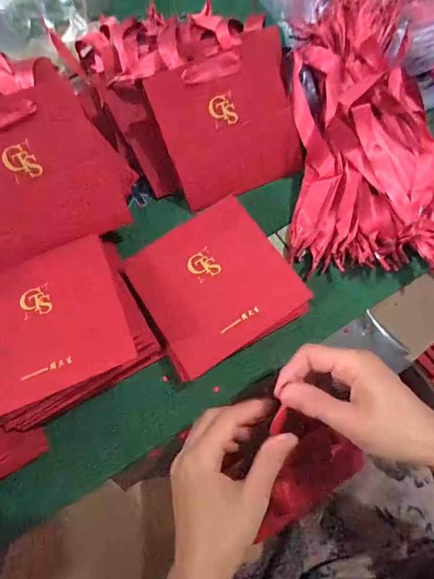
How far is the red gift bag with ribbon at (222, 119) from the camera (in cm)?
40.5
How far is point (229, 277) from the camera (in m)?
0.362
